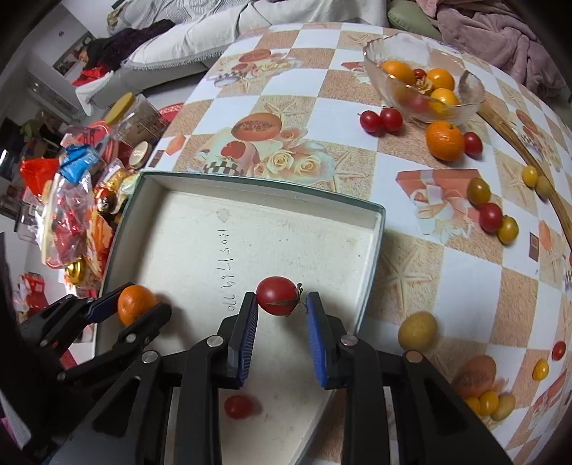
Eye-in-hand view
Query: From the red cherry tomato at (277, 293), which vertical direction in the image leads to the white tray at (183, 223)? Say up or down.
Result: Up.
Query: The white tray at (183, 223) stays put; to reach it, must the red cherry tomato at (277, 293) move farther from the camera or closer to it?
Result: Farther.
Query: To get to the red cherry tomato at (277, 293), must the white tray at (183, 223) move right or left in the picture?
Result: Right.
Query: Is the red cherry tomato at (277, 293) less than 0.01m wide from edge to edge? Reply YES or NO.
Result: NO.
